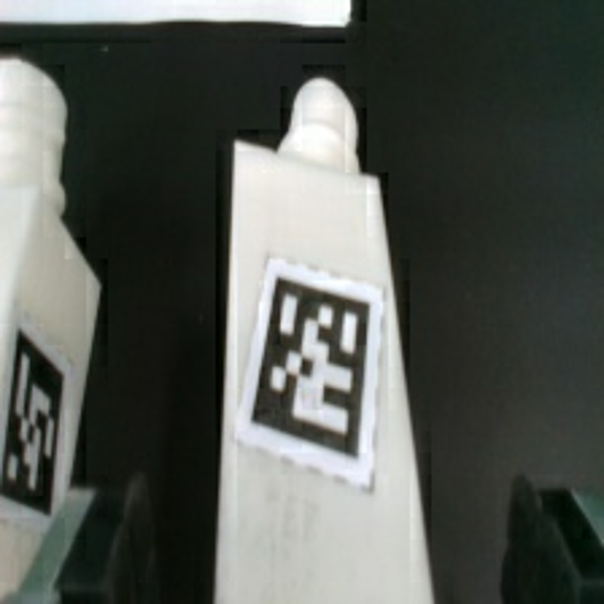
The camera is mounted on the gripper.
[INFO] distance camera to the spot at <117, 260> (millimeters): 136
[INFO] the spot at <502, 122> vs the spot at <184, 408> farther: spot at <502, 122>
[INFO] excess range of the spot at <76, 55> relative to the spot at <303, 295> (millimeters): 85
[INFO] depth to the spot at <203, 527> (millimeters): 107
[INFO] the spot at <527, 146> distance to camera (millimeters): 155
[INFO] true distance the spot at <76, 55> to the spot at <117, 260> (millimeters): 69
